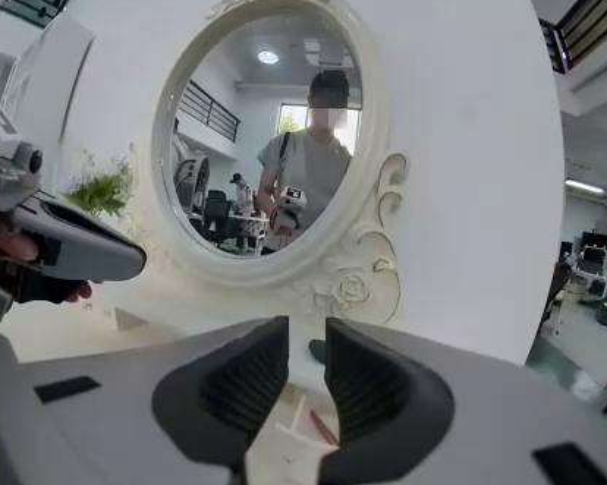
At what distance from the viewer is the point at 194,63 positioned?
0.401m

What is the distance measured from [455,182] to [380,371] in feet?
1.195

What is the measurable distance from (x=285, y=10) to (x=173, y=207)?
0.511 m

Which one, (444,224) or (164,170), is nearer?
(444,224)

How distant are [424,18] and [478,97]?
0.197 m

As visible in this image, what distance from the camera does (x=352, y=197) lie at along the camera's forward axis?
1.102 ft

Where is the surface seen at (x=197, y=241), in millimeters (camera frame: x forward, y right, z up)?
(452, -227, -1)

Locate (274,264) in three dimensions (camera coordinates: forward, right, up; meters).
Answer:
(0.381, -0.049, -0.038)

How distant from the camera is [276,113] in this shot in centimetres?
38.9

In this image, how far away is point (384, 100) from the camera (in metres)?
0.304

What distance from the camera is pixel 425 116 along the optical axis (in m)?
0.306

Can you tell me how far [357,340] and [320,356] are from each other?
26.0 centimetres

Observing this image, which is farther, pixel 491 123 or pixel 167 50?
pixel 167 50

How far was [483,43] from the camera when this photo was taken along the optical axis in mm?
257

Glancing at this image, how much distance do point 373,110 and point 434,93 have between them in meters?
0.125

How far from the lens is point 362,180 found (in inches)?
12.97

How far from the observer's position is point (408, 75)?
297 mm

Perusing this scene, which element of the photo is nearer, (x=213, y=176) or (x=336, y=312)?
(x=336, y=312)

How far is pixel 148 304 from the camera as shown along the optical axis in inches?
14.76

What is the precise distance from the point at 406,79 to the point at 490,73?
18.8 centimetres

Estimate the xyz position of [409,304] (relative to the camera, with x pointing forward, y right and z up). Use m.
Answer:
(0.355, 0.180, -0.109)
